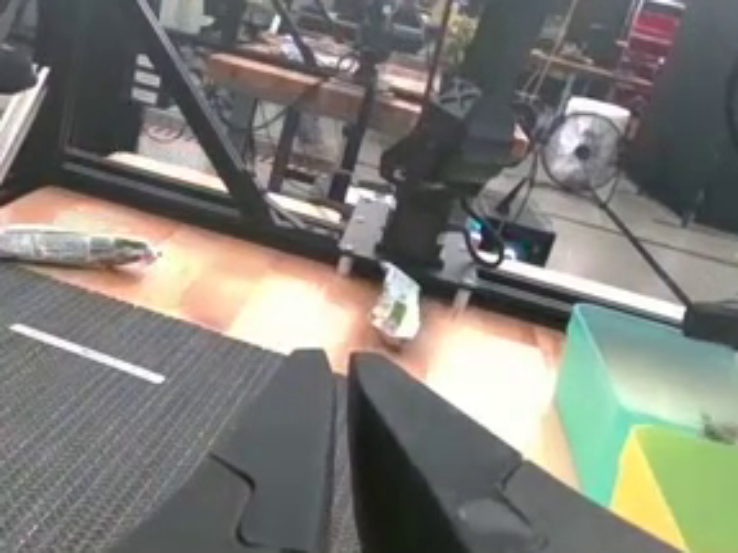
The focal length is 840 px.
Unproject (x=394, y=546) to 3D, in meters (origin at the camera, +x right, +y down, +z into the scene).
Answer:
(0.002, 0.028, 0.087)

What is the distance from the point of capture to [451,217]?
2.469 feet

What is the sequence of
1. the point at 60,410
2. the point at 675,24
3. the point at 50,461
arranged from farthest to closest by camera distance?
the point at 675,24 → the point at 60,410 → the point at 50,461

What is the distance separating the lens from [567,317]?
759 millimetres

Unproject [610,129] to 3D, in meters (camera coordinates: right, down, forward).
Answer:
(1.342, -0.829, 4.897)

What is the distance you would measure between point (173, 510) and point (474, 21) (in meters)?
0.729

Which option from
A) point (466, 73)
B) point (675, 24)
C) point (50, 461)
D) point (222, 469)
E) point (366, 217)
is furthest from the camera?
point (675, 24)

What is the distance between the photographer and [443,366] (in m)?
0.610

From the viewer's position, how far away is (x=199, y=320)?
0.569m

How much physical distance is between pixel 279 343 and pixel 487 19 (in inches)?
12.53

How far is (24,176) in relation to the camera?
72.3 cm

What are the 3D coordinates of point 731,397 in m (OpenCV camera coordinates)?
(0.265, 0.089, 0.655)

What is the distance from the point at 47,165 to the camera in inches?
29.33

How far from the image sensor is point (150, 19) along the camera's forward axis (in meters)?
0.715

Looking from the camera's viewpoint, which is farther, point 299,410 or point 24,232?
point 24,232

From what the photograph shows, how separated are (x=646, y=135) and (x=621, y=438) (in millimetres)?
4840

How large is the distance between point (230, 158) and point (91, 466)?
410 millimetres

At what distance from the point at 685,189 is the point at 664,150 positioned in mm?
248

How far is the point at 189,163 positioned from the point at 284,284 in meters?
0.227

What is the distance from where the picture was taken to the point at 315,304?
0.655 meters

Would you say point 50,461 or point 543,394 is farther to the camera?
point 543,394

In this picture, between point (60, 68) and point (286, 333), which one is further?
point (60, 68)

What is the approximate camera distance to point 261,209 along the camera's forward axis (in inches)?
29.88
